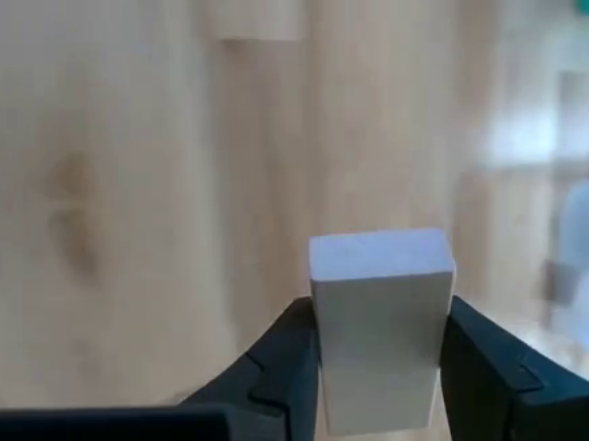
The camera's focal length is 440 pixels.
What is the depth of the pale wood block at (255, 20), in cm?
18.1
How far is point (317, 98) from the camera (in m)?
0.194
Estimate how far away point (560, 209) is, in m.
0.304
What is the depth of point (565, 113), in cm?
28.3
